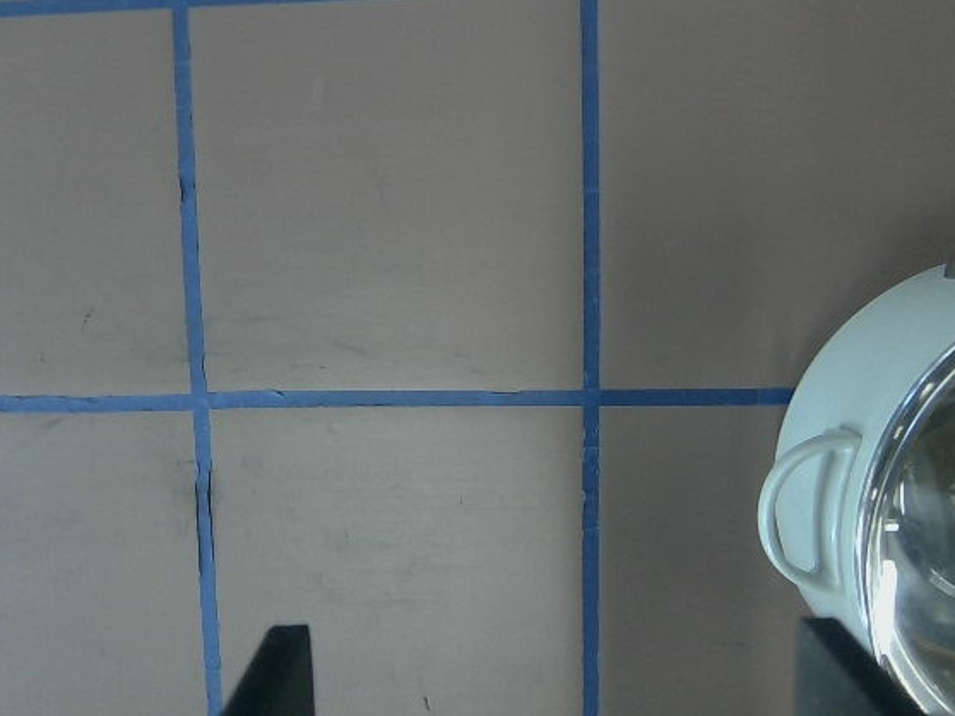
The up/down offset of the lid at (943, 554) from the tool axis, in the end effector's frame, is 0.077 meters down.
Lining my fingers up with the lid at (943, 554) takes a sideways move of 0.233 meters right.
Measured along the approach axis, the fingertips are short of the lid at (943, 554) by 0.256 meters.
